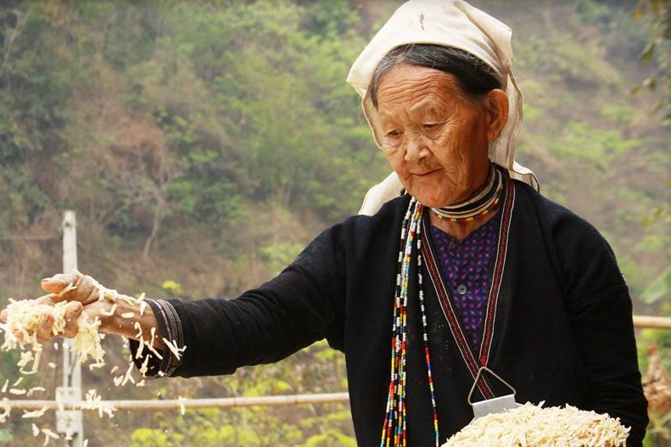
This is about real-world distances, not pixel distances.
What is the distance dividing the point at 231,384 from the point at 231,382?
0.05 feet

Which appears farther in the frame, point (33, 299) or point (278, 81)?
point (278, 81)

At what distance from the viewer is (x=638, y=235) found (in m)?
3.44

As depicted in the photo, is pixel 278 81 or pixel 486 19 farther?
pixel 278 81

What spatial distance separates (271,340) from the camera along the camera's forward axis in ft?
10.3

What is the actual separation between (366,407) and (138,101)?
132 cm

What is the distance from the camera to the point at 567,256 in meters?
3.16

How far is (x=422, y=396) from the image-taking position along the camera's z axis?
3.10 metres

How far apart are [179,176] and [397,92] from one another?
0.92m

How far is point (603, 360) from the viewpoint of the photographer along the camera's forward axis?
314cm

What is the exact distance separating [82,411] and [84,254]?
20.6 inches

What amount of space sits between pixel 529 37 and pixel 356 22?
57 centimetres

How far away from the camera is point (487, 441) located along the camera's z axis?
2996mm

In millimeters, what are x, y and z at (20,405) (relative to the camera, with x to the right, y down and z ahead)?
(-1029, 597, 3408)

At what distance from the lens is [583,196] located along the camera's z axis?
11.7 feet

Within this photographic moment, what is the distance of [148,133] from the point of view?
3617mm

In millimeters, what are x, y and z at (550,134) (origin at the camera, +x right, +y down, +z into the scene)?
(731, -302, 3590)

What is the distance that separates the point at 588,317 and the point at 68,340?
1.55 m

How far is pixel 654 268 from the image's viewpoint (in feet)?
11.3

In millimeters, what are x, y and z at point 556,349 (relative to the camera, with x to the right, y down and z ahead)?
(653, 371, 3117)
